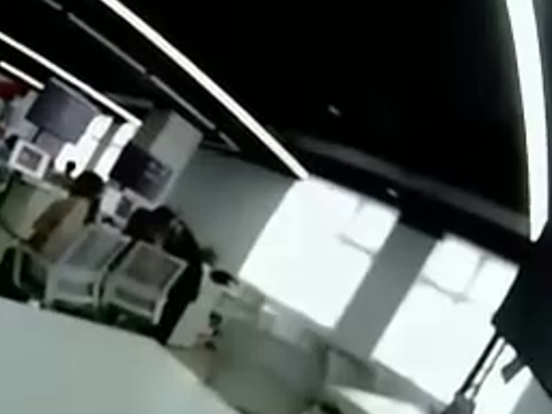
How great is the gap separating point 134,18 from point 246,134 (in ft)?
9.883

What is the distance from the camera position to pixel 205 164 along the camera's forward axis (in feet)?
23.573

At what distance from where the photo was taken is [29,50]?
6.249 m

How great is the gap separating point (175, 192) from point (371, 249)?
3.315 meters

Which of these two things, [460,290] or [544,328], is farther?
[460,290]

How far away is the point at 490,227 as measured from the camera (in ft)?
15.190

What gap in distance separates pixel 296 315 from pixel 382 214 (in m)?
1.661

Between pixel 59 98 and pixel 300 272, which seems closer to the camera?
pixel 59 98

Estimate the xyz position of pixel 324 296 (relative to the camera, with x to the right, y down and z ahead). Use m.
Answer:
(0.589, 1.079, 5.444)

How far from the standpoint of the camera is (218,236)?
6.475 m

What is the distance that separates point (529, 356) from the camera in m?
0.990

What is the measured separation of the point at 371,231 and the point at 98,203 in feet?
12.195

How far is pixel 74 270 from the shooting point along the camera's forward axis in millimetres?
2581

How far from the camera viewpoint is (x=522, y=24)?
1.574 meters

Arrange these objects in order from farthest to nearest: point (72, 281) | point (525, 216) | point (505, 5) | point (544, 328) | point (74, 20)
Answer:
point (74, 20), point (525, 216), point (72, 281), point (505, 5), point (544, 328)

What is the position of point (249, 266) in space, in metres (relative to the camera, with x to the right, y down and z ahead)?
(-0.358, 0.790, 6.071)

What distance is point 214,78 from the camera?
177.14 inches

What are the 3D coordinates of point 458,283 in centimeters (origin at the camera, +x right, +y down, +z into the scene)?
(205.8, 78.9, 484.2)

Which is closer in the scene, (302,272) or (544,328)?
(544,328)

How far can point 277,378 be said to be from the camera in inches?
65.87

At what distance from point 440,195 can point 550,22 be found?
102.24 inches

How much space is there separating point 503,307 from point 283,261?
505.4cm

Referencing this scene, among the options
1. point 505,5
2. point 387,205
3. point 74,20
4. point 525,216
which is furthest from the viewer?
point 387,205
